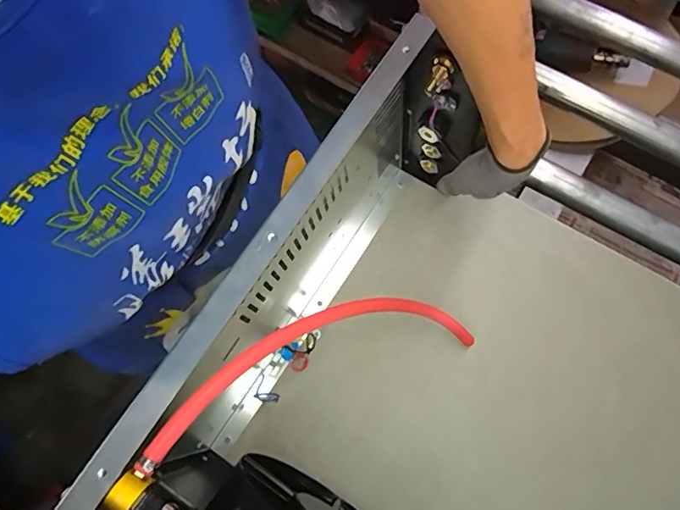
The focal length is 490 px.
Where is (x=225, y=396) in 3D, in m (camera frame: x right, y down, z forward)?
(-0.146, 0.183, 0.638)

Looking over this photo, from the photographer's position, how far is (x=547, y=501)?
0.59 metres

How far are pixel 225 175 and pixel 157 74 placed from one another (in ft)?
0.38

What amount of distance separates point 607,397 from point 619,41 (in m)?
0.59

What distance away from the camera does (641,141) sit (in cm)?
74.2

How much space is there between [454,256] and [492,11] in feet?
1.32

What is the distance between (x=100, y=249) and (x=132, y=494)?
21.0 centimetres

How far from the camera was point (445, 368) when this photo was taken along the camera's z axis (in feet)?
2.14

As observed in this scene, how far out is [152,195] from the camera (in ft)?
0.95

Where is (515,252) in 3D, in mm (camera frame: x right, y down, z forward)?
(252, -4, 686)

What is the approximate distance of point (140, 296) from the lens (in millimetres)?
331

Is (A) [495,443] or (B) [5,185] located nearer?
(B) [5,185]

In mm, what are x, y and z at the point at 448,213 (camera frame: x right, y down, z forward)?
(159, -61, 705)

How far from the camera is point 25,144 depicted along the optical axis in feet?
0.71

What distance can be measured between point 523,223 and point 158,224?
53.2 cm

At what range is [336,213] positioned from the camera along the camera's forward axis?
56.6 centimetres

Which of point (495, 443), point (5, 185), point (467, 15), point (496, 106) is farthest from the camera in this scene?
point (495, 443)

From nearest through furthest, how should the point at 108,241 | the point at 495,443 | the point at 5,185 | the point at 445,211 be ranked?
the point at 5,185 < the point at 108,241 < the point at 495,443 < the point at 445,211

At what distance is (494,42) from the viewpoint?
36.1cm

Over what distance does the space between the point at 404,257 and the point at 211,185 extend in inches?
16.47

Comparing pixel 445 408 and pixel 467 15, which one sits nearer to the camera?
pixel 467 15

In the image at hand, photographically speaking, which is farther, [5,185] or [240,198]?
[240,198]

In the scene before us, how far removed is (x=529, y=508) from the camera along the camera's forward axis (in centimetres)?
58.9
